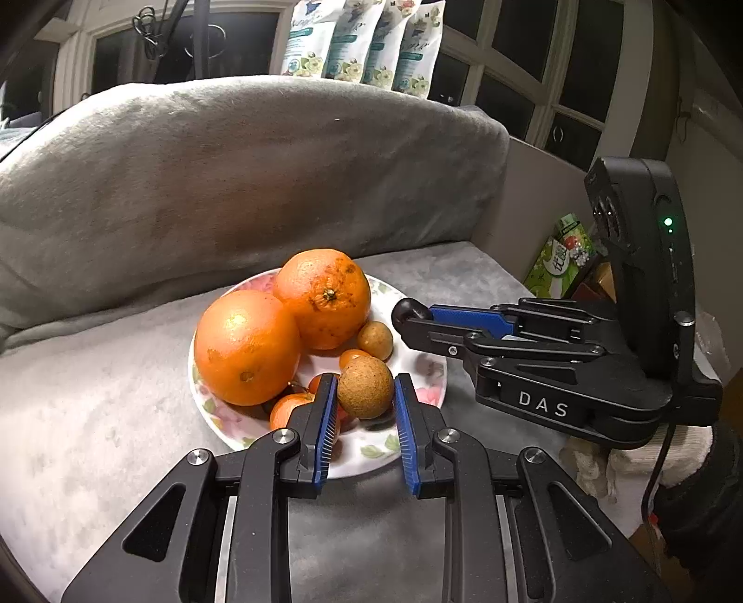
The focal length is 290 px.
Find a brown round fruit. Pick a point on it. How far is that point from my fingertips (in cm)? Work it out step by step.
Where the fingertips would meet: at (365, 382), depth ≈ 13.1 cm
Brown round fruit: at (365, 387), depth ≈ 10.7 cm
Ahead = object depth − fingertip depth = 10.7 − 13.1 = -2.4 cm
Right of the fingertips ≈ 0.0 cm
Down from the fingertips ≈ -0.4 cm
Straight-line distance = √(ahead² + right² + down²) = √((-2.4)² + 0.0² + (-0.4)²) = 2.4 cm
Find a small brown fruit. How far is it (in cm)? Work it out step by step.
Position in the image: (375, 340)
Edges: (360, 331), (393, 347)
Size in the image = √((393 − 360)² + (347 − 331)²) = 37 px
Actual size ≈ 2.8 cm
Distance = focal length × actual size / size in the image = 290 × 2.8 / 37 = 21.9 cm
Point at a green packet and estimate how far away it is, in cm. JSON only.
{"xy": [557, 259], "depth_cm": 58.6}
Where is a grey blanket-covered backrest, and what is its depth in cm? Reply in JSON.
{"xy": [232, 176], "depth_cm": 18.9}
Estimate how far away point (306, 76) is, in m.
0.297
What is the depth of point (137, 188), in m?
0.146
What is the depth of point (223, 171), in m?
0.181
